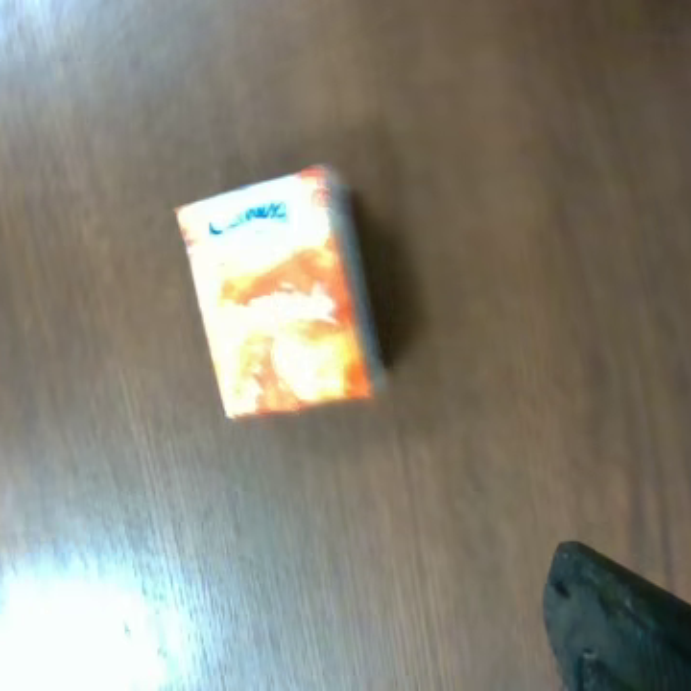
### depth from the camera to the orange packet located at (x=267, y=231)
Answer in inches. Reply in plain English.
The distance from the camera to the orange packet located at (x=267, y=231) is 7.7 in.

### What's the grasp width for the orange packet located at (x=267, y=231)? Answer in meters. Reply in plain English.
The real-world width of the orange packet located at (x=267, y=231) is close to 0.053 m.

